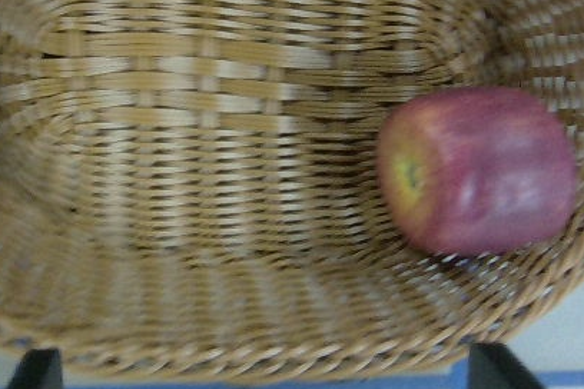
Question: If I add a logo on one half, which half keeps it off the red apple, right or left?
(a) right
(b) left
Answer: b

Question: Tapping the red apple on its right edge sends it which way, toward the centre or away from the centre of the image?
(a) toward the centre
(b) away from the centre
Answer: a

